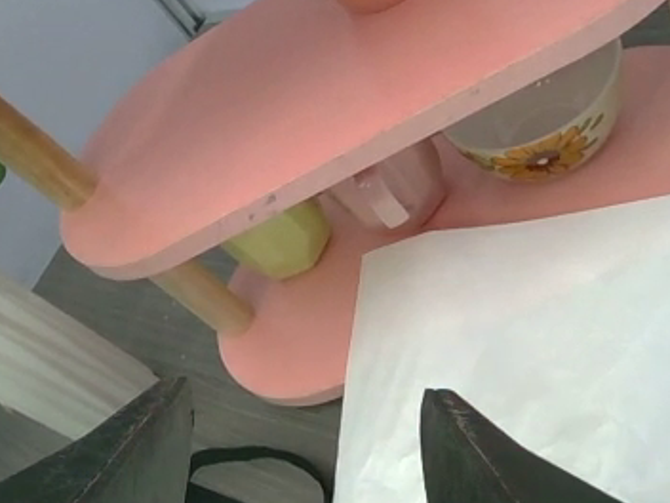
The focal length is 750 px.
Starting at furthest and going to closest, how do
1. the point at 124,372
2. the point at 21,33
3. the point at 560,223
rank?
the point at 21,33
the point at 124,372
the point at 560,223

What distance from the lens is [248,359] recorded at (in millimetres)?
541

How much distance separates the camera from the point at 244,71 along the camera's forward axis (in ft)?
1.427

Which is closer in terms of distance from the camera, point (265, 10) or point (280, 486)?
point (265, 10)

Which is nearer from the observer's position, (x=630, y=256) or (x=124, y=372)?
(x=630, y=256)

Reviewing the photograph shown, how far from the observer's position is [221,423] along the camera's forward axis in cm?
55.8

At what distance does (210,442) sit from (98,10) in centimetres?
60.8

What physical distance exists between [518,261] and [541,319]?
0.042m

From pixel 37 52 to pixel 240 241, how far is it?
51.2cm

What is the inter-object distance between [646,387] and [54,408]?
403 millimetres

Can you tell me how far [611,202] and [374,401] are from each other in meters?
0.188

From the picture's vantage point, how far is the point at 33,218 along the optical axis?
0.895 meters

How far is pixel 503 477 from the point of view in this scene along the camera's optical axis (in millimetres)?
93

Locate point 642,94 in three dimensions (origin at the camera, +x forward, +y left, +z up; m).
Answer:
(0.488, -0.196, 0.099)

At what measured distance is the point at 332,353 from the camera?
1.658ft

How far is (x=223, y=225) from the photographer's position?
37.4 cm

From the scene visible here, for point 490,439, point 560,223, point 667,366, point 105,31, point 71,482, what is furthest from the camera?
point 105,31

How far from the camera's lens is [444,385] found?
0.449 m

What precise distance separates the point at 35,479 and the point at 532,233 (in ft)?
1.357

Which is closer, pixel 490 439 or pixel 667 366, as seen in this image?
pixel 490 439

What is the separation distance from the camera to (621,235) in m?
0.439

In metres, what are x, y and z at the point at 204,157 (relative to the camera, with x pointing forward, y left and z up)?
(0.408, 0.071, 0.050)

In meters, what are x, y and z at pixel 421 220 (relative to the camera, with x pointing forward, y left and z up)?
(0.511, -0.058, 0.020)
